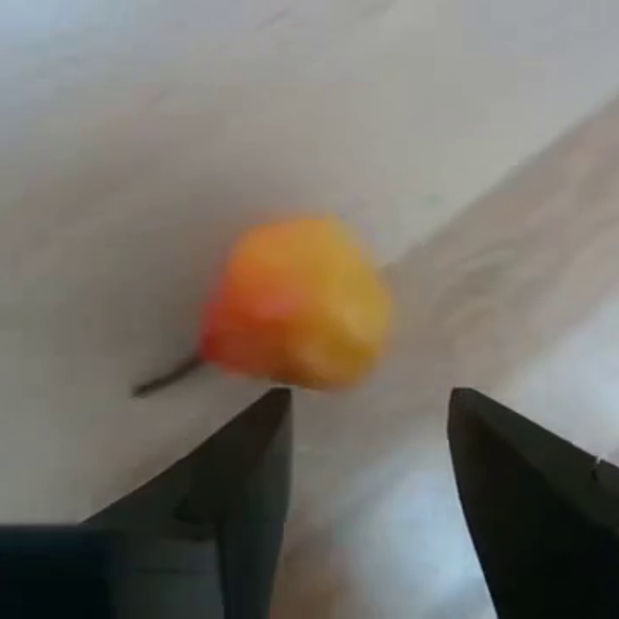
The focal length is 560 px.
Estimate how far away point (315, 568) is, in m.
0.139
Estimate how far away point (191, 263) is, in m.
0.109
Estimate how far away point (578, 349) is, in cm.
14.7
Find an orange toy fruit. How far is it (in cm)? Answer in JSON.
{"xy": [296, 317], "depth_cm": 10.0}
